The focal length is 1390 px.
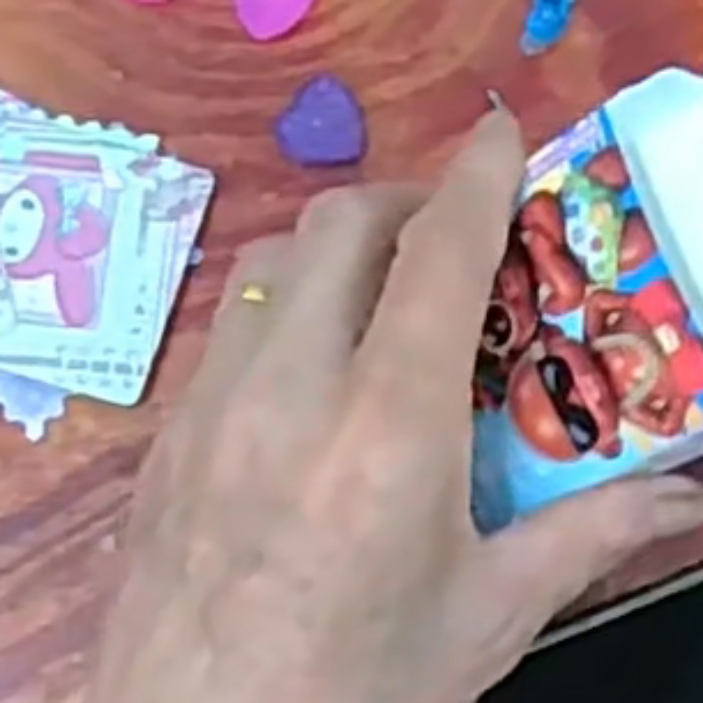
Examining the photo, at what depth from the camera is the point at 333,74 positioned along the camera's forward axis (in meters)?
0.362

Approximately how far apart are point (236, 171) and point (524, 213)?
0.337ft

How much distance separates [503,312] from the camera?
284mm

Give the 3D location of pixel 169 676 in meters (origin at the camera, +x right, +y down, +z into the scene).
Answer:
(-0.032, 0.058, 0.246)

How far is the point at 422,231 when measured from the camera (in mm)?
265

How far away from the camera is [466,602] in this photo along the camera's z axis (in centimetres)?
25.6

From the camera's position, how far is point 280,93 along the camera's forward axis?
1.186 ft

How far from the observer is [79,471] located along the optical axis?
349 millimetres

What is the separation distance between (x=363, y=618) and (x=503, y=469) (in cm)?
5.7

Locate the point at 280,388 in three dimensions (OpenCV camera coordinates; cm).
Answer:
(-1.3, 0.7, 25.5)

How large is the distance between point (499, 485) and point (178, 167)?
127 mm

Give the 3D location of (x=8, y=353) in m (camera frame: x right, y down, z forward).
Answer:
(-0.085, 0.001, 0.346)

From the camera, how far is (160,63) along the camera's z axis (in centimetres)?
36.6

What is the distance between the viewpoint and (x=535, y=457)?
281mm

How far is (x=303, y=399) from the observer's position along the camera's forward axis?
0.254 meters

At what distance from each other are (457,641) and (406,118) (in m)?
0.155
